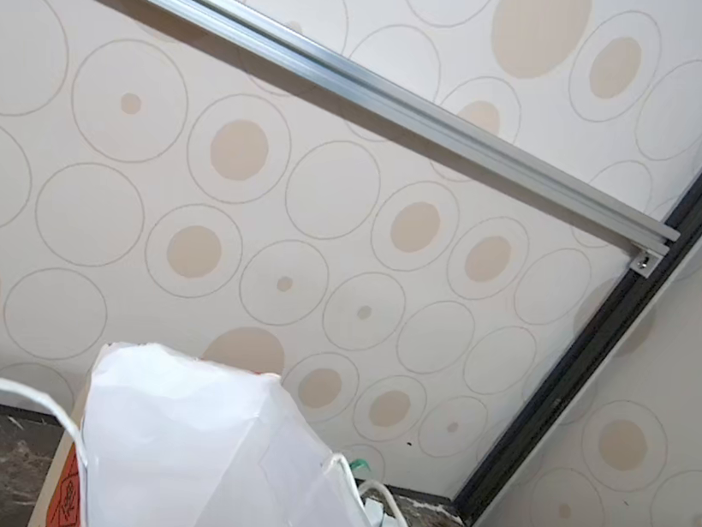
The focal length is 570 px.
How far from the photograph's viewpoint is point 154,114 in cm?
51.2

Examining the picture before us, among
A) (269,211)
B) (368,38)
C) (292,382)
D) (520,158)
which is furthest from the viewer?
(292,382)

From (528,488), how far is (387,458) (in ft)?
0.663

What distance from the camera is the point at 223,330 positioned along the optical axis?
0.646m

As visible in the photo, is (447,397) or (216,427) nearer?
(216,427)

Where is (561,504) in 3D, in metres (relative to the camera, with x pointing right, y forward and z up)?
(0.267, 0.827, -0.300)

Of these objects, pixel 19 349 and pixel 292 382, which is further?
pixel 292 382

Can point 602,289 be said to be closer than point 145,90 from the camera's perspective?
No

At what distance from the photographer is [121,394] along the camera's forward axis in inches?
11.70

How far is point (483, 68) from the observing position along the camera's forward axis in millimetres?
614

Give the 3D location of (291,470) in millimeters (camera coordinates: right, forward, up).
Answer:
(-36, 323, -110)

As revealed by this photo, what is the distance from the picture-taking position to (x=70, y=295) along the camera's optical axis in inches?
21.81

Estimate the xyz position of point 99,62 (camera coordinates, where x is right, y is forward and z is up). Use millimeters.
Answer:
(-220, 473, 164)

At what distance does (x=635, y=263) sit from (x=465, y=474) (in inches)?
14.21

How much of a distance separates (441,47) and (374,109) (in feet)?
0.303

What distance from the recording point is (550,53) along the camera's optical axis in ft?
2.082

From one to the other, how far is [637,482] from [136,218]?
25.81 inches

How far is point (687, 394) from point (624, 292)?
0.133m

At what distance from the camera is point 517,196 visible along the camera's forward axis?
0.714m

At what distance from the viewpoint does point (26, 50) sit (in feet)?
1.461

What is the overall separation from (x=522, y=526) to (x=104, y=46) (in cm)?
78.6

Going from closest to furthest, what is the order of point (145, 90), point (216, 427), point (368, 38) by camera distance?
point (216, 427), point (145, 90), point (368, 38)

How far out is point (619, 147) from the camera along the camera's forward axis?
0.727 meters
